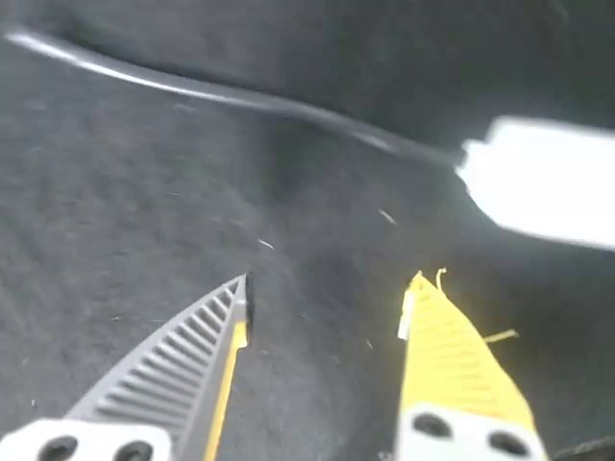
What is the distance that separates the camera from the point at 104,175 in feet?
0.447

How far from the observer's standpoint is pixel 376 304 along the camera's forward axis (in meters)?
0.163

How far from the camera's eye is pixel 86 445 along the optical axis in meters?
0.068

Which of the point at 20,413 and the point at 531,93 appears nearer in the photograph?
the point at 531,93

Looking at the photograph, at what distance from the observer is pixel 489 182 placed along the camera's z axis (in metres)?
0.139

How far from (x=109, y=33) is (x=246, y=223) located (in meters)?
0.067

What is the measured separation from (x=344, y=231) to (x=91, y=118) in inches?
3.37

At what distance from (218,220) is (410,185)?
0.064 m

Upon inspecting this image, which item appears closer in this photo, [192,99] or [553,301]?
[192,99]

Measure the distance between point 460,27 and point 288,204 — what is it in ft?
0.234

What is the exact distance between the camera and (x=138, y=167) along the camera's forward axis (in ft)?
0.445

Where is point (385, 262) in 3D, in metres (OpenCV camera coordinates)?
(0.032, 0.014, 0.155)

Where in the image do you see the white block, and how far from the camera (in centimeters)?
(548, 192), 13.8 centimeters

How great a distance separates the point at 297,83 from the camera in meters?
0.127

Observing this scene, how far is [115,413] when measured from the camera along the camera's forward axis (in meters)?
0.078

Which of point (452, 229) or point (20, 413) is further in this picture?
point (20, 413)

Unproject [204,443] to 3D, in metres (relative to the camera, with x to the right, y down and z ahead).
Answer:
(-0.017, 0.041, 0.082)

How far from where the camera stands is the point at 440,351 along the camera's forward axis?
0.095 m
